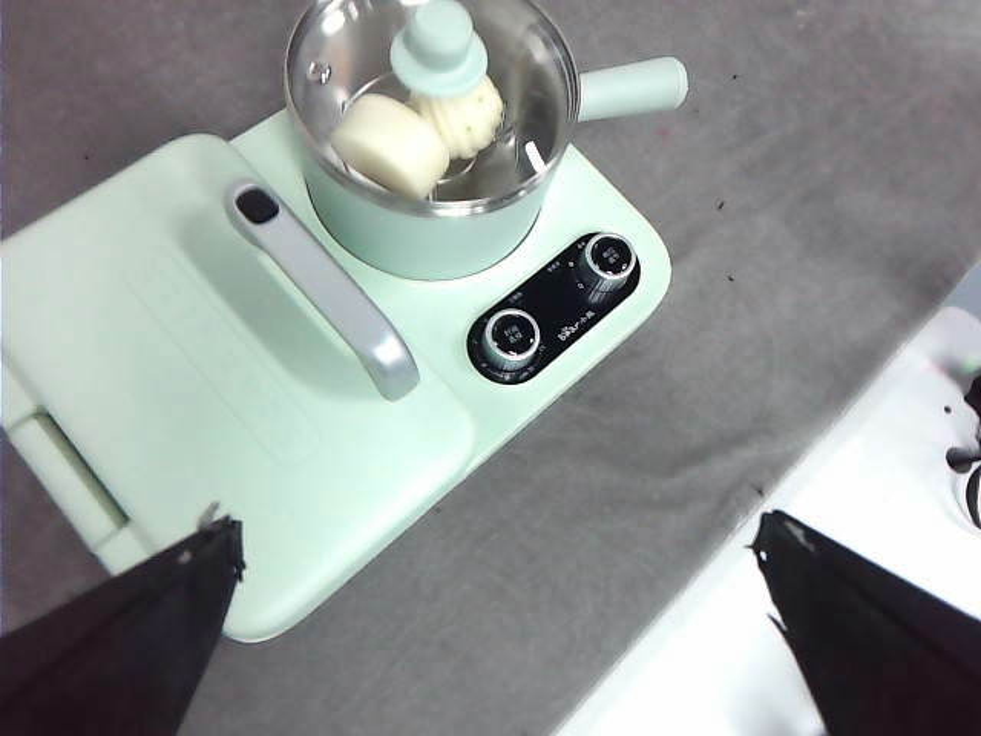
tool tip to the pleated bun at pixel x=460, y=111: 12 in
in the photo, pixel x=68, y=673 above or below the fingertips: below
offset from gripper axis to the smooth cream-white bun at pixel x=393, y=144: 2 in to the left, 2 in up
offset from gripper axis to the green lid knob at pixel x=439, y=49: 1 in to the left, 4 in up
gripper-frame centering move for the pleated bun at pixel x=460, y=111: 1 in to the left, 3 in up
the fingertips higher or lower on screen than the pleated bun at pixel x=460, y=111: lower
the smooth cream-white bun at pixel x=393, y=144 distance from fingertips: 12 in
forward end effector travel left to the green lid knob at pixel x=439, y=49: 10 in
